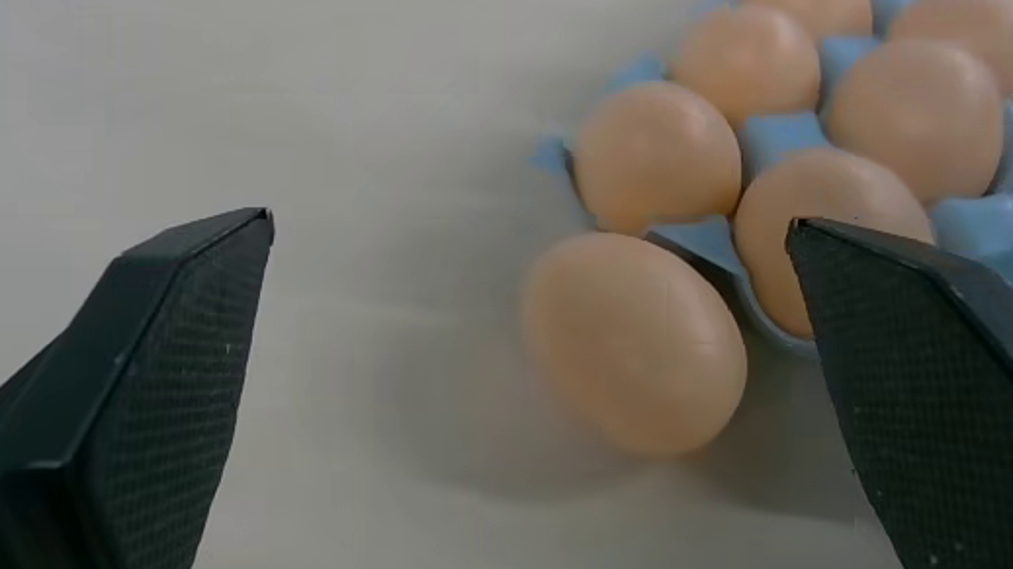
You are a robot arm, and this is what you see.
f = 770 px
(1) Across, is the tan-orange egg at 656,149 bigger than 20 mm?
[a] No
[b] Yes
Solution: b
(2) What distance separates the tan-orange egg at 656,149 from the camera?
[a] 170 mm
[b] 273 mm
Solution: a
